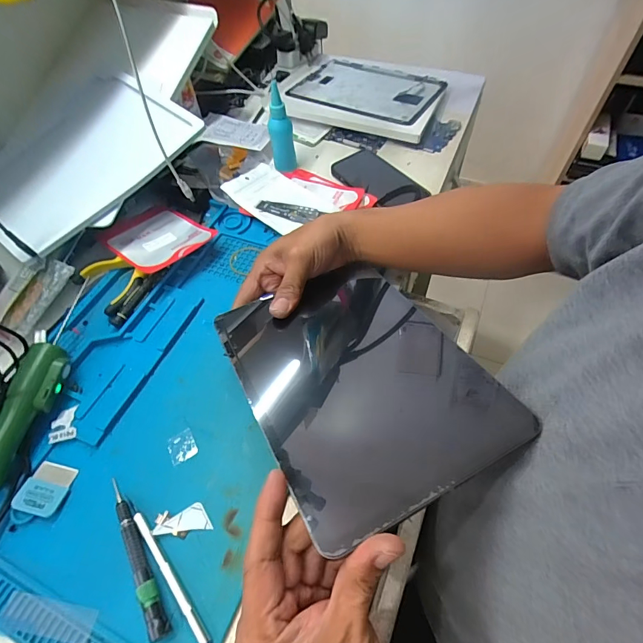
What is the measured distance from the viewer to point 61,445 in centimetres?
36.8

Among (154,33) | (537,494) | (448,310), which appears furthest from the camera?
(154,33)

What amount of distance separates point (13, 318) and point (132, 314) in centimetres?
12.3

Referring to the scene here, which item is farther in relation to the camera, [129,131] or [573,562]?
[129,131]

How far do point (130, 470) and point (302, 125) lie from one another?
57.8cm

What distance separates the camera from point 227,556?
12.36 inches

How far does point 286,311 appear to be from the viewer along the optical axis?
1.215ft

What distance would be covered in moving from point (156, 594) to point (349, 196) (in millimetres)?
485

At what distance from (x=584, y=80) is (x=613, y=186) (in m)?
1.240

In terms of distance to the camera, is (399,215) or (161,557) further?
(399,215)

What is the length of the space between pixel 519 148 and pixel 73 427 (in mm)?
1586

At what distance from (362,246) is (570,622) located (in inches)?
13.13

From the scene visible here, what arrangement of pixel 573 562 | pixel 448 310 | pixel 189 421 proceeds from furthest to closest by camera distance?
pixel 448 310, pixel 189 421, pixel 573 562

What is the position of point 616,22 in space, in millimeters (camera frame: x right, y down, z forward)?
(827, -841, 1083)

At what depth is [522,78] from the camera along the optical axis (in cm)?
122.1

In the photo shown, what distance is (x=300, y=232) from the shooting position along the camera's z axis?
0.402 meters

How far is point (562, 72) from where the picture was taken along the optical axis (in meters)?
1.192

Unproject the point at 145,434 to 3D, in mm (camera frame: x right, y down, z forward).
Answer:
(-172, 110, 376)

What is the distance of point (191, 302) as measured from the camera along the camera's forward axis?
0.454 meters

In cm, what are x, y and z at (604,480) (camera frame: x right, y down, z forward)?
(14.4, 8.1, 19.6)

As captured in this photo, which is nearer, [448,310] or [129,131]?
[448,310]

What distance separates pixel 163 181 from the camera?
0.555 metres

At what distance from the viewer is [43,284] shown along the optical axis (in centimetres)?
43.6
